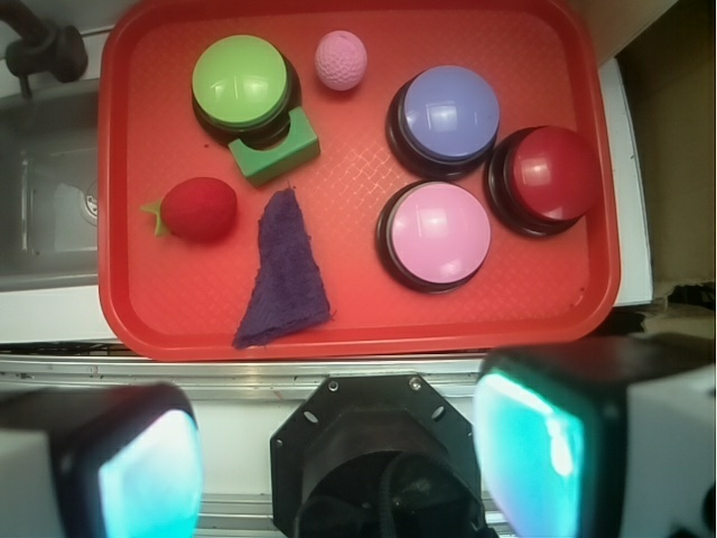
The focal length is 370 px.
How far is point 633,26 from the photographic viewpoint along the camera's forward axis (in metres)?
0.248

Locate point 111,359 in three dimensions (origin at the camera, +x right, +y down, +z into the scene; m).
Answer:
(-0.184, 0.068, 0.288)

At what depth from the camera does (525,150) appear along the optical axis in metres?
0.272

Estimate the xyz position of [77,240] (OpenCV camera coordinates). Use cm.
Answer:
(-22.2, -2.9, 30.1)

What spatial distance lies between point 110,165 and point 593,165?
382 mm

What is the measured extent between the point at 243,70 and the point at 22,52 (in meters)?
0.201

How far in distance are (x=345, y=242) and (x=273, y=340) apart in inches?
3.73

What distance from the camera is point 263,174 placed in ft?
0.929

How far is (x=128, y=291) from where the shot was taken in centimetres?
29.0

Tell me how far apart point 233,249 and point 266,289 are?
4.3 centimetres

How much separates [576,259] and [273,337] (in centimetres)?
25.8

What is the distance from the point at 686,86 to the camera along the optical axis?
0.856ft

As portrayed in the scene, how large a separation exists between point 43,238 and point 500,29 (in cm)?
43.8

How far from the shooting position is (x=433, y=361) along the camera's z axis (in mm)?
287

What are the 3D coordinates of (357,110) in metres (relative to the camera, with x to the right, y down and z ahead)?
(0.014, -0.135, 0.302)

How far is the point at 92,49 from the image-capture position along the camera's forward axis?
1.014 feet

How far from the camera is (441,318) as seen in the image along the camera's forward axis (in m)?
0.295

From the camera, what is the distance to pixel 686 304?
0.287m
